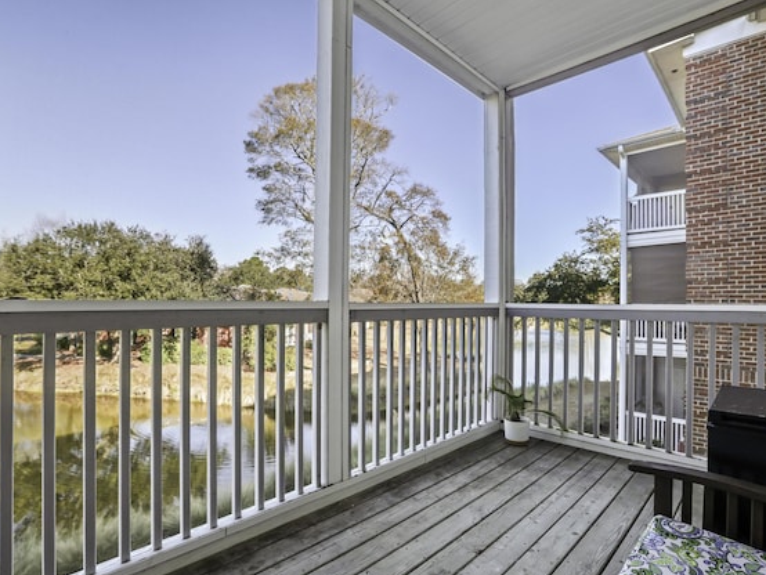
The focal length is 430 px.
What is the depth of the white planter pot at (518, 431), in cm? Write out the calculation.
Edge pixels: (503, 431), (529, 431)
Real size ≈ 20.6 cm
Size in pixels = 529 - 503 = 26 px
Distance from the camera = focal length * real size / size in pixels = 430 * 20.6 / 26 = 340.7 cm
